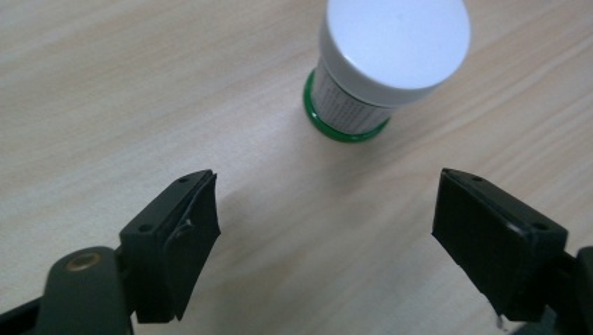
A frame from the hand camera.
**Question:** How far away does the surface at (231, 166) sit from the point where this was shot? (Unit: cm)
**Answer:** Its depth is about 12.5cm.

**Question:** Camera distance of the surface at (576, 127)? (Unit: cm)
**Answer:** Somewhere near 14.9cm.

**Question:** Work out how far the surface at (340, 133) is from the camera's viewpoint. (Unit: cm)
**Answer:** 12.9cm or so.

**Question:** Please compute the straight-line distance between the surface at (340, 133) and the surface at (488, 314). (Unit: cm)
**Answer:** It comes to 10.0cm.

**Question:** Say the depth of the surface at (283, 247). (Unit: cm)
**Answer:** 12.3cm or so.

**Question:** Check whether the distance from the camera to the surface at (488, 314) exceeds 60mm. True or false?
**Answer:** True.

